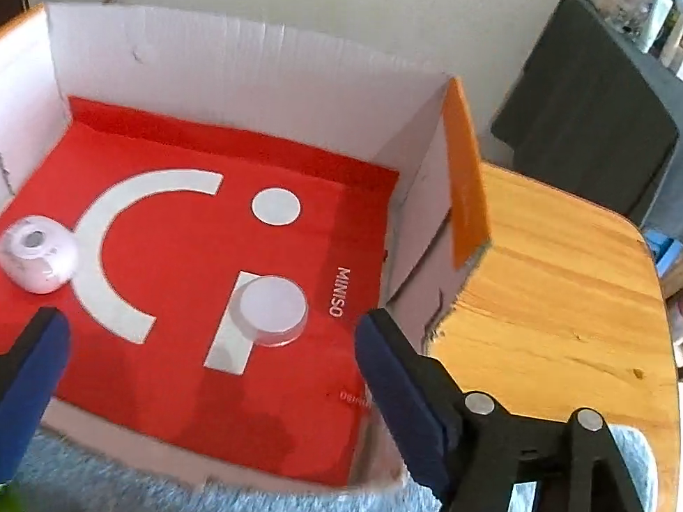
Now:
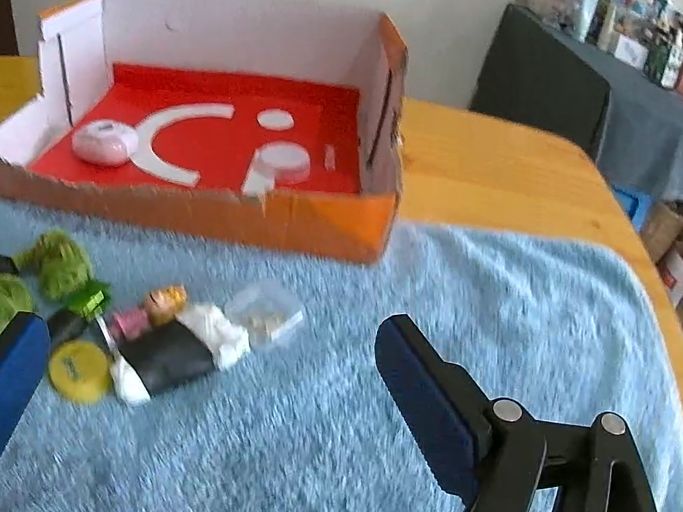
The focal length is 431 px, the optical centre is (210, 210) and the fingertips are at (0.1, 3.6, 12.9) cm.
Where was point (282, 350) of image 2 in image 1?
out of view
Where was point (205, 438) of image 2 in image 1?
out of view
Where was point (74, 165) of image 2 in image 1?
out of view
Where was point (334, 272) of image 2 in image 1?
[301, 502]
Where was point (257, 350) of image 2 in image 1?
out of view
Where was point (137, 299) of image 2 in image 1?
out of view
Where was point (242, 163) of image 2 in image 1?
[216, 300]
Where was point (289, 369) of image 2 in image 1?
out of view
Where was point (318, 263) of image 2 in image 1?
[284, 492]
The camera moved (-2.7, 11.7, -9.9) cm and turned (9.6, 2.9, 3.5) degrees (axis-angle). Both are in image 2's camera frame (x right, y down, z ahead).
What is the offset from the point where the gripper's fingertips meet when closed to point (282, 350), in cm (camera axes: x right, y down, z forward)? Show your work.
Same point in image 1: out of view, so can't triangulate
Depth by eye ≈ 20.4 cm
Right of the camera ≈ 3.6 cm
Down from the camera ≈ 7.0 cm
From the fingertips = (right, down, depth) − fingertips = (3.6, 7.0, 20.4) − (0.1, 3.6, 12.9) = (3.5, 3.4, 7.5) cm
If I closed now, would that point be between the fingertips? no
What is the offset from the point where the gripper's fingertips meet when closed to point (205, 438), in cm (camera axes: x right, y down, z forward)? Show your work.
Same point in image 1: out of view, so can't triangulate
Depth by eye ≈ 16.9 cm
Right of the camera ≈ -0.2 cm
Down from the camera ≈ 10.0 cm
From the fingertips = (right, down, depth) − fingertips = (-0.2, 10.0, 16.9) − (0.1, 3.6, 12.9) = (-0.3, 6.4, 4.0) cm
If I closed now, would that point be between the fingertips? no
